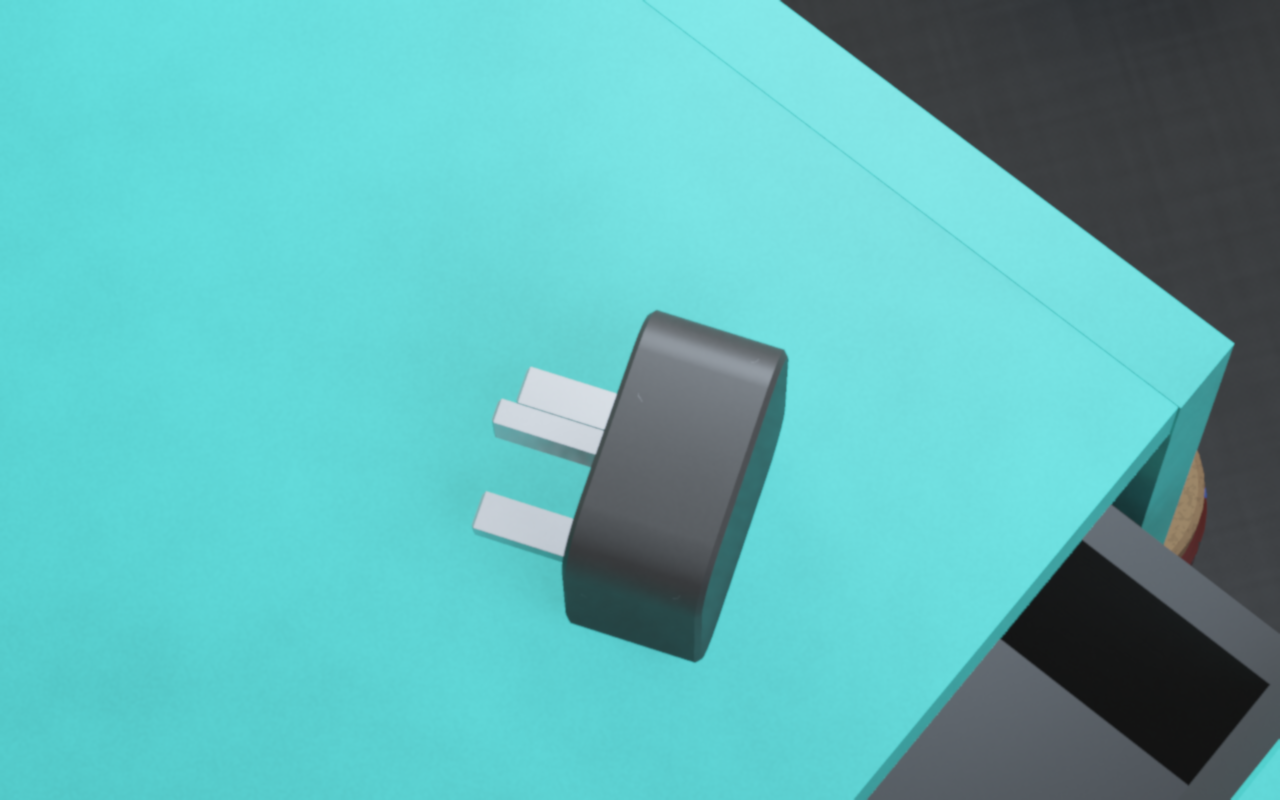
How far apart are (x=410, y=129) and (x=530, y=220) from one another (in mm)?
26

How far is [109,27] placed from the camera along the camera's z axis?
2.580 feet

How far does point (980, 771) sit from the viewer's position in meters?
0.88

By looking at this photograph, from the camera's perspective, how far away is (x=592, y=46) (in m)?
0.78

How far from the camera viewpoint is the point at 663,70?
0.78 meters

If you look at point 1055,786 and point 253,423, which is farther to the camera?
point 1055,786

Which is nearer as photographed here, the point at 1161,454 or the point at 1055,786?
the point at 1161,454

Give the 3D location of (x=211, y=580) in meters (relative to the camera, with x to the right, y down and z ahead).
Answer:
(-0.069, 0.029, 0.756)

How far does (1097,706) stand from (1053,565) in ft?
0.38

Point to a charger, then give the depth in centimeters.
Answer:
(650, 480), 71.4 centimeters

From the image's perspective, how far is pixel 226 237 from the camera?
0.78m

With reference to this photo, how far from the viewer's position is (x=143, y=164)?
0.78 metres

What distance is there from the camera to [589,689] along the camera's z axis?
29.54 inches

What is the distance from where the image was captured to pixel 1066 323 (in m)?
0.77

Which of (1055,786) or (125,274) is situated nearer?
(125,274)

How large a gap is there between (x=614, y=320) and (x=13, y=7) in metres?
0.12

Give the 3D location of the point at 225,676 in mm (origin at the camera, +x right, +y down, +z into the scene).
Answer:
(-67, 44, 751)

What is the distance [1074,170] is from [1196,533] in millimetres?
210
